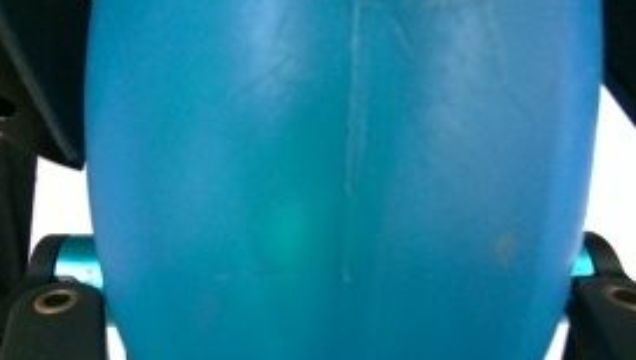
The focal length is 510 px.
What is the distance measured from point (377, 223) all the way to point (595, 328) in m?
0.04

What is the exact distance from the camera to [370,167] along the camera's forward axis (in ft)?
0.17

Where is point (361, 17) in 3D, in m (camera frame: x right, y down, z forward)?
(0.004, -0.015, 0.049)

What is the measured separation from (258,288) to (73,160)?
3.4 cm

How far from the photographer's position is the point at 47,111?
0.06 metres

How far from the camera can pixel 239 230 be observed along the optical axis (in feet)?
0.18

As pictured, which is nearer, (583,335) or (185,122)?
(185,122)

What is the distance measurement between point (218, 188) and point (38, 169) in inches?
13.79

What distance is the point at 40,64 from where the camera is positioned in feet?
0.18

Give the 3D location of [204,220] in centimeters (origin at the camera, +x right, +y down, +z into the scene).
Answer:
(-1.2, 0.4, 5.5)

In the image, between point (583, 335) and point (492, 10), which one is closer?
point (492, 10)

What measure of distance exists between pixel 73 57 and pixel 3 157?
0.37 metres

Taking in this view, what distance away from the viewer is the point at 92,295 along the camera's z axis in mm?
67

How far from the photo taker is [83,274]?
0.242 ft

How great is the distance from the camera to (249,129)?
51 millimetres

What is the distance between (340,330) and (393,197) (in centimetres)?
1.7

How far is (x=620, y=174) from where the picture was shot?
365 mm

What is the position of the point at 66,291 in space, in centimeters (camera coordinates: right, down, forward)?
(-3.5, 1.6, 6.7)

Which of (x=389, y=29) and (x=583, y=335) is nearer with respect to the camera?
(x=389, y=29)

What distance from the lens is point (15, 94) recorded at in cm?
5.8
